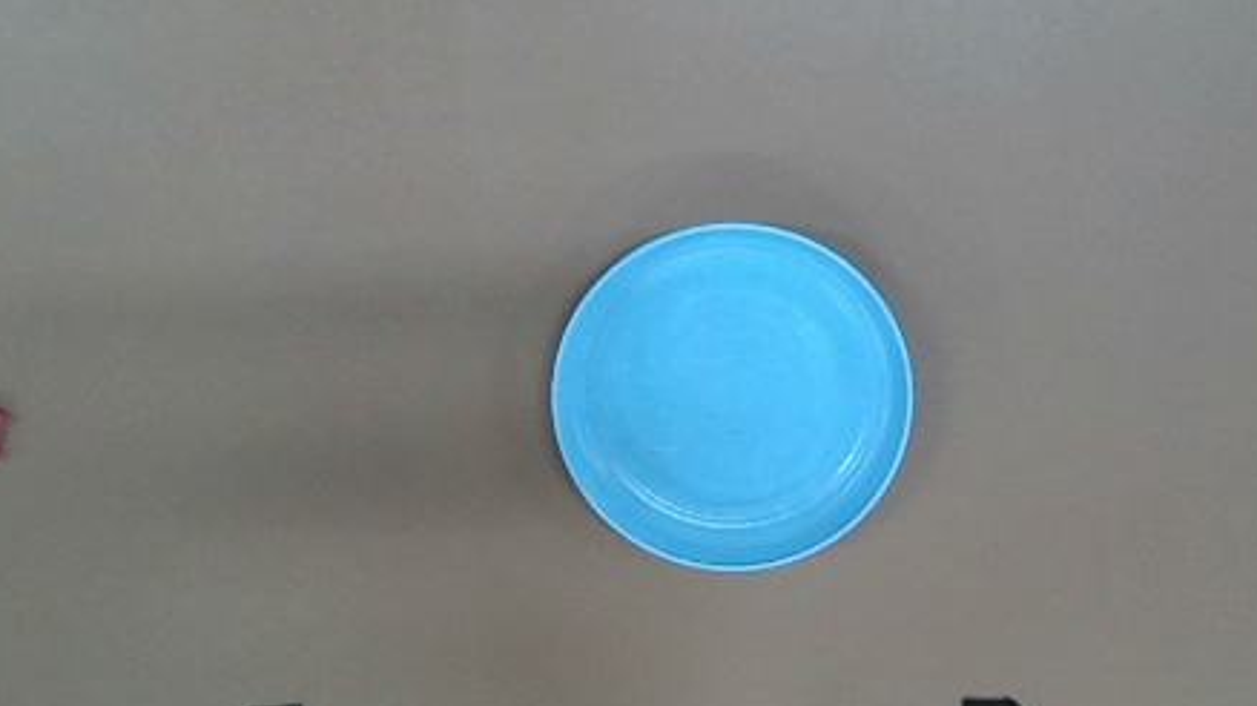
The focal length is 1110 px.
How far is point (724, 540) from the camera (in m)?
0.635
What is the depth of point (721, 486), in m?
0.637
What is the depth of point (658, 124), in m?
0.603
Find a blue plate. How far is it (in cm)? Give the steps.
Pixel: (736, 363)
Edge pixels: (552, 397), (911, 397)
Span in the image = 911 - 552 = 359 px
Physical span: about 19.7 cm
Depth = focal length * physical span / span in the image = 1110 * 19.7 / 359 = 60.9 cm
